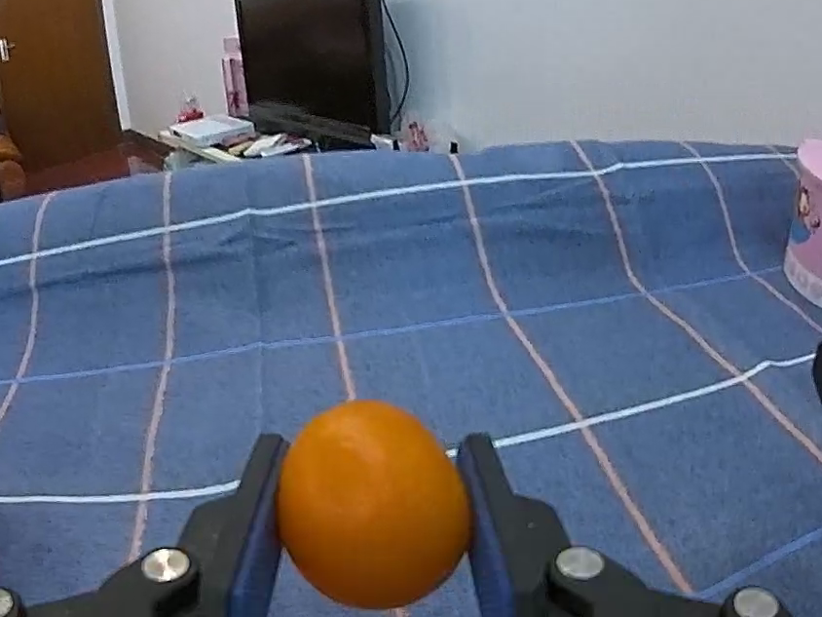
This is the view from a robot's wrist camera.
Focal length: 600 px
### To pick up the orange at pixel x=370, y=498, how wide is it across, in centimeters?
3 centimeters

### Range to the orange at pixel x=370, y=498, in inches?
4 inches

